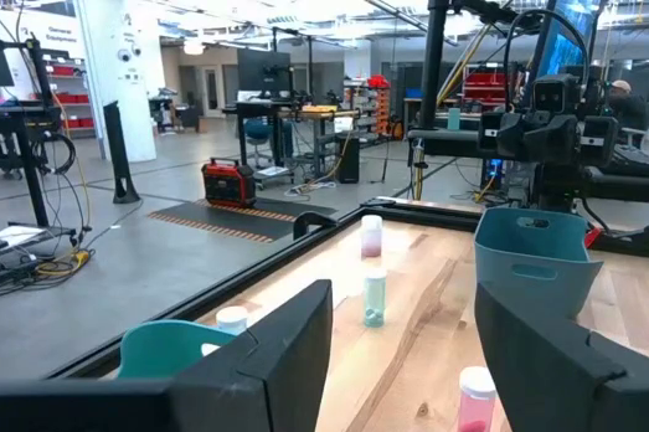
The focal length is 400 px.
How much space is there between your fingertips and the bottle near (478, 389)? 21.2 cm
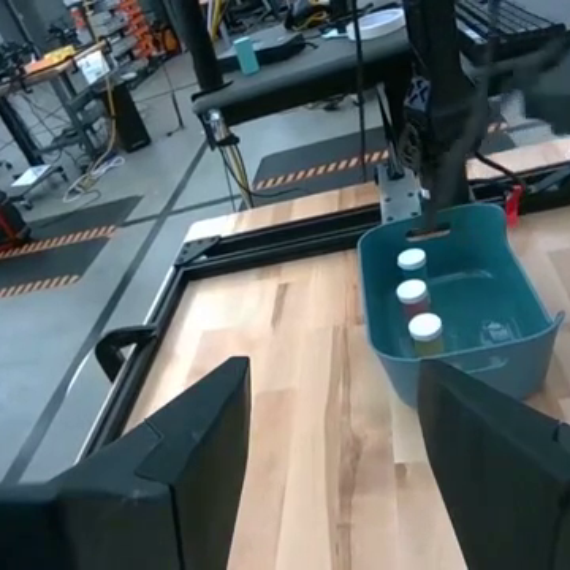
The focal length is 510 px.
How much space is there between your fingertips and the bottle near (423, 325)? 33.6 cm
